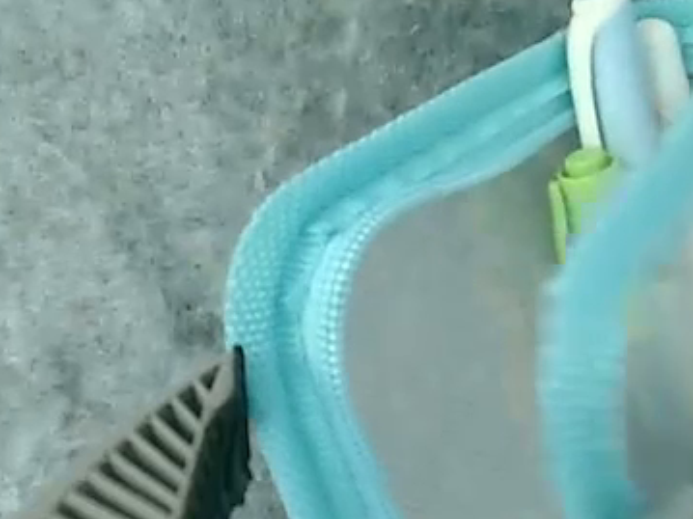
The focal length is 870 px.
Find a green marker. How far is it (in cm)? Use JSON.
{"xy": [583, 182], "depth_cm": 14.9}
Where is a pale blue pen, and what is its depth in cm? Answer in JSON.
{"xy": [622, 91], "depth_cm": 14.9}
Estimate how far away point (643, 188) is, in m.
0.14
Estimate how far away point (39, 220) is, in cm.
19.1
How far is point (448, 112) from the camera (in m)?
0.15
